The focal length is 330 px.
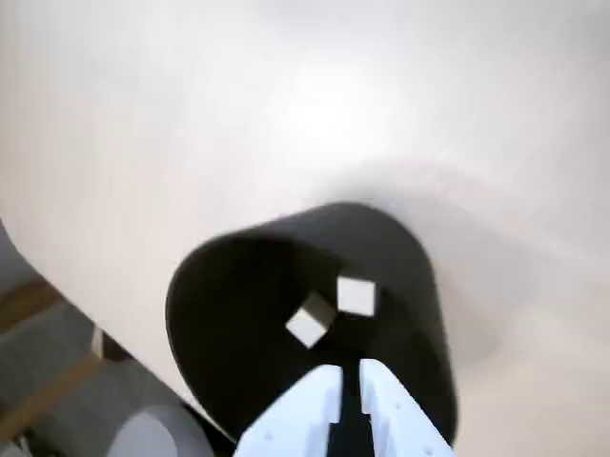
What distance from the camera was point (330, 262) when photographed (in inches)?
9.65

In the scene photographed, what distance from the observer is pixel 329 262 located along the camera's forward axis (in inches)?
9.67
